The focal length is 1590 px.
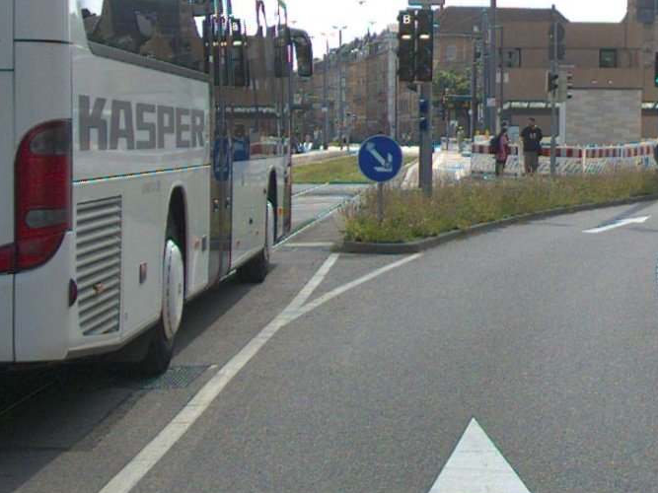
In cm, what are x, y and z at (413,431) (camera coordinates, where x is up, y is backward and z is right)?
(-92, -841, 45)

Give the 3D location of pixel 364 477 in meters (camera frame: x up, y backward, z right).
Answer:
(-0.99, -7.28, 0.17)

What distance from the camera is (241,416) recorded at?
8.79m

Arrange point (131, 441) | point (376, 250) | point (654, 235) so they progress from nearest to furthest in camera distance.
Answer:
point (131, 441)
point (376, 250)
point (654, 235)

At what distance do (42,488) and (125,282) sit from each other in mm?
1628

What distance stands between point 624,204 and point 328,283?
56.6 feet

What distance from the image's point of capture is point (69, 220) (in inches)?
288

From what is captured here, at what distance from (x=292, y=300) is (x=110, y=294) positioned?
22.9 feet

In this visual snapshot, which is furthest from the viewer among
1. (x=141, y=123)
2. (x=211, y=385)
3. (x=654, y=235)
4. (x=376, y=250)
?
(x=654, y=235)

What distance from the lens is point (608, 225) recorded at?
1033 inches

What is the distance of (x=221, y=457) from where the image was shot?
25.7 feet

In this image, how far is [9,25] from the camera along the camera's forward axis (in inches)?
282

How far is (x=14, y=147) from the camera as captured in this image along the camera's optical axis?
23.7 ft

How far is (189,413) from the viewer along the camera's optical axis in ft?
29.3

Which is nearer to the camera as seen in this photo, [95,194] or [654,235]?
[95,194]

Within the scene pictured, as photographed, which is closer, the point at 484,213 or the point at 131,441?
the point at 131,441

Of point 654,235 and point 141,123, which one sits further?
point 654,235

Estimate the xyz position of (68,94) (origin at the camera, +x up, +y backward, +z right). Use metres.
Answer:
(0.65, -7.28, -1.15)

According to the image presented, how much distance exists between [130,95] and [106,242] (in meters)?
0.87

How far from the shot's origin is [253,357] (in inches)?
438

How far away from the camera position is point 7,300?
722cm

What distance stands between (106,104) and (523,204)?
20.0 m

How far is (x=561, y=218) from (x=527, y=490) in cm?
2144
